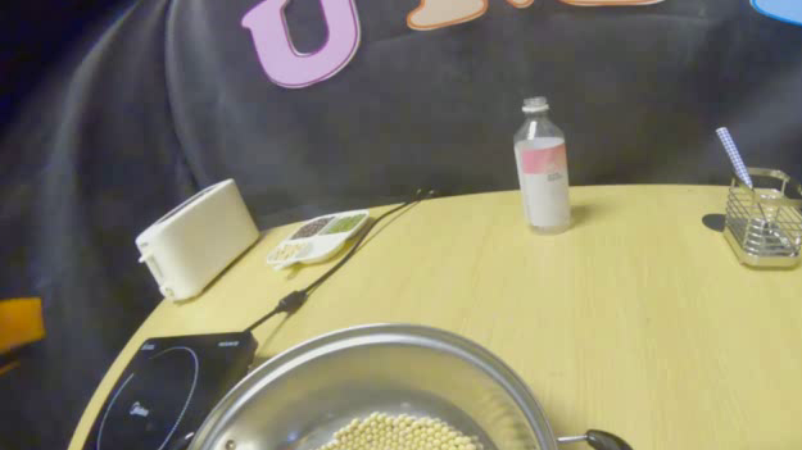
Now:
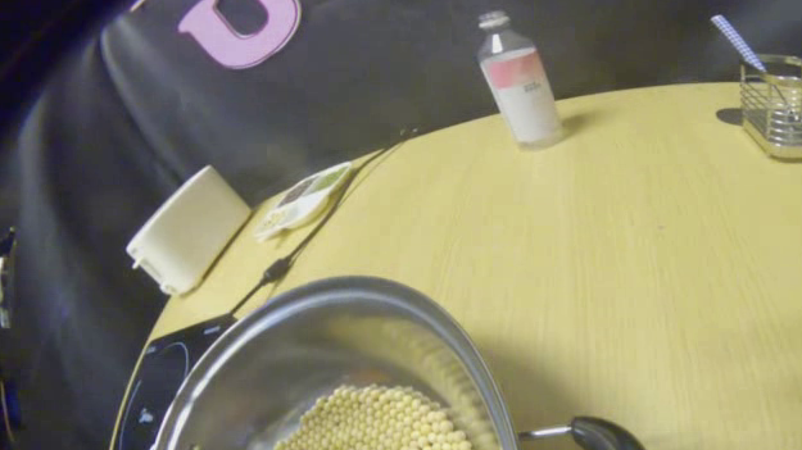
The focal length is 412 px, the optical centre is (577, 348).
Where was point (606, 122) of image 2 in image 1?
[608, 215]
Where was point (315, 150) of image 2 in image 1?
[332, 189]
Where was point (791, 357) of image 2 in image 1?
[744, 429]
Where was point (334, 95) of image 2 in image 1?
[365, 140]
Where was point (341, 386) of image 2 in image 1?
[378, 411]
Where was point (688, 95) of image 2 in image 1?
[681, 197]
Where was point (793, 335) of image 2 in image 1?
[747, 413]
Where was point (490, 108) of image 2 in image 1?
[510, 186]
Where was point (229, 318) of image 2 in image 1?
[247, 335]
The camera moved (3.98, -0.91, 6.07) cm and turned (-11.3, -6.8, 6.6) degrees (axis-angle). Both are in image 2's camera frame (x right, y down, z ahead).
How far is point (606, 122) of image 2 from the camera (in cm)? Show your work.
In image 1: (608, 215)
Lens distortion: too large to triangulate
Depth ~ 42.7 cm
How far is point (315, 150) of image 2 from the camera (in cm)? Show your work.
In image 1: (332, 189)
Lens distortion: too large to triangulate
Depth ~ 55.5 cm
